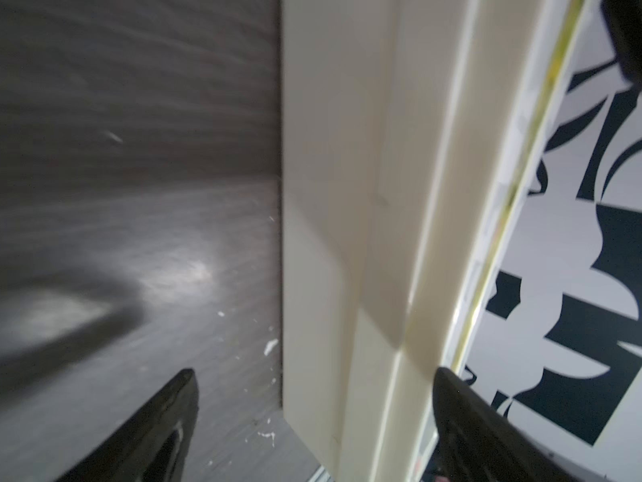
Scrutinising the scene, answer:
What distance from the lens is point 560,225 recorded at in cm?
52.7

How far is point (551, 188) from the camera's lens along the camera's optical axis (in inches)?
20.73

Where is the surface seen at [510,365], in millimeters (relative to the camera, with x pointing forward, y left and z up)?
(623, -417, -257)

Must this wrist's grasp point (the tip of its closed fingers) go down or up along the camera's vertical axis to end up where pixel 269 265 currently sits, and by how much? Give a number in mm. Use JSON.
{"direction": "up", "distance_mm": 35}

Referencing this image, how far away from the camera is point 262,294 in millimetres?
148

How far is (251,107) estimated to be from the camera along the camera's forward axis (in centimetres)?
10.9

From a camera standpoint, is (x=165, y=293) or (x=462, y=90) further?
(x=165, y=293)

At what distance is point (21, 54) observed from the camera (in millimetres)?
59

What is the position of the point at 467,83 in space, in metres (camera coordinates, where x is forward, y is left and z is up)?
(0.074, -0.040, 0.040)

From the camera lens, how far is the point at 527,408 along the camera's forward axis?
0.62 metres

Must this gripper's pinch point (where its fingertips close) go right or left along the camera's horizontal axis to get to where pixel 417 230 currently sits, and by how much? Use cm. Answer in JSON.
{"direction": "right", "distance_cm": 3.6}

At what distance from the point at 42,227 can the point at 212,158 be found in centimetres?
5.5

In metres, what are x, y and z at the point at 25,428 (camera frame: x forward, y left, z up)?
(0.083, 0.094, -0.056)

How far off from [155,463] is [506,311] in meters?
0.70

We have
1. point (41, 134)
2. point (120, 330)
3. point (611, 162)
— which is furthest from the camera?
point (611, 162)

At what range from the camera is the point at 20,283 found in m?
0.07

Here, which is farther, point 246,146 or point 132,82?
point 246,146

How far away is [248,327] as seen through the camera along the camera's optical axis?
5.82 inches

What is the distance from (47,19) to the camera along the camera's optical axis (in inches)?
2.39

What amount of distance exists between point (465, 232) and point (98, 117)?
0.11m

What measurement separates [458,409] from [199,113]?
12.4cm

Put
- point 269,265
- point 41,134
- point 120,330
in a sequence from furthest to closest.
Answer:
point 269,265
point 120,330
point 41,134

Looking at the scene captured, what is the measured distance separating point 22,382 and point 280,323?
11.1 cm

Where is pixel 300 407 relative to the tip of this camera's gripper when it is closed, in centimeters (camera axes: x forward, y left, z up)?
(8.0, 0.9, -5.3)

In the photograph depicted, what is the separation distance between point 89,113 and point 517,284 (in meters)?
0.71

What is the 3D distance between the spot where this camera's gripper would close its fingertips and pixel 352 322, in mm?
35

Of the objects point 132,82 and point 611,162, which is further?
point 611,162
